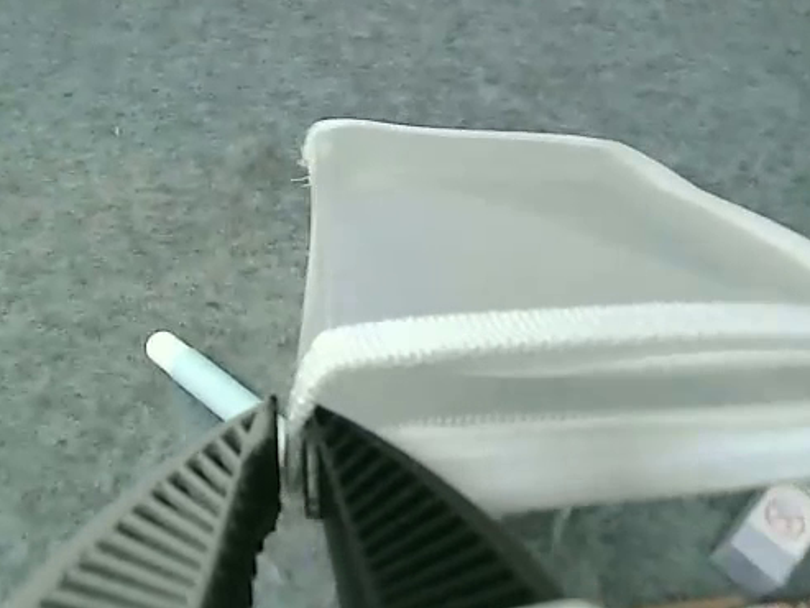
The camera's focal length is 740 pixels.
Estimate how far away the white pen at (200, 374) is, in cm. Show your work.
True size ≈ 1.3 cm
Endpoints: (187, 392), (211, 360)
Size in the image = sqrt((211 - 187)^2 + (392 - 360)^2) = 40 px
Distance = focal length * true size / size in the image = 740 * 1.3 / 40 = 24.1 cm
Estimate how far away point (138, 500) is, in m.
0.096
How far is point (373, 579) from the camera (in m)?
0.088
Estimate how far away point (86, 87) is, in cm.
36.8
